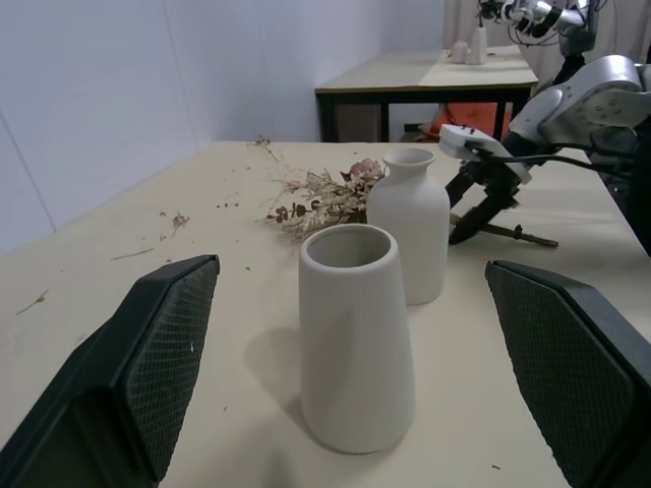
front-most of the point at (609, 327), the point at (588, 108)	the point at (609, 327)
farther object (the point at (555, 261) | the point at (84, 214))	the point at (84, 214)
closer one (the point at (123, 272), the point at (582, 424))	the point at (582, 424)
depth at the point at (606, 217)	50.7 cm
d(the point at (609, 327), the point at (123, 272))	52.1 cm
